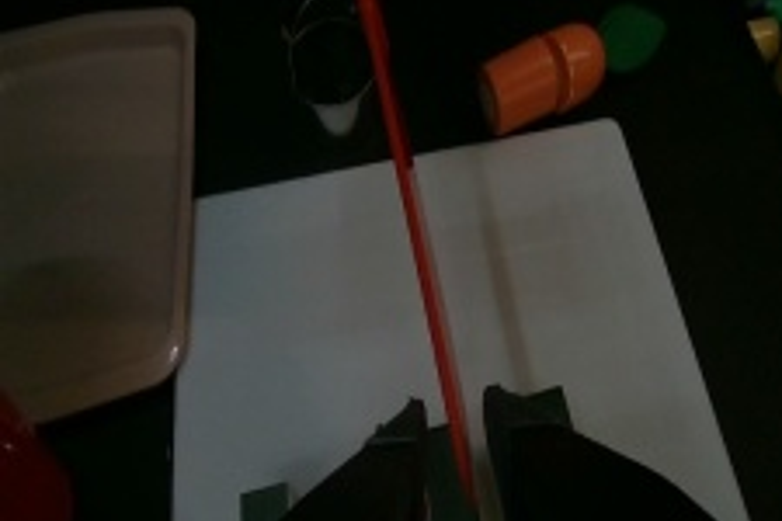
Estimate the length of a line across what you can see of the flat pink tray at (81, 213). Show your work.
Actual span ≈ 20.4 cm
Edges: (97, 15), (97, 404)
Apparent span = 404 − 15 = 389 px
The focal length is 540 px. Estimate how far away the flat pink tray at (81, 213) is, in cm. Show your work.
Distance from the camera = focal length × actual span ÷ apparent span = 540 × 20.4 ÷ 389 = 28.3 cm
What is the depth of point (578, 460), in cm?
9.8
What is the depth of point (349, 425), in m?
0.257
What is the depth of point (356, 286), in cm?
28.1
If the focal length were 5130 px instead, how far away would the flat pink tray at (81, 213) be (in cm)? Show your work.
Distance from the camera = focal length × actual span ÷ apparent span = 5130 × 20.4 ÷ 389 = 269.0 cm
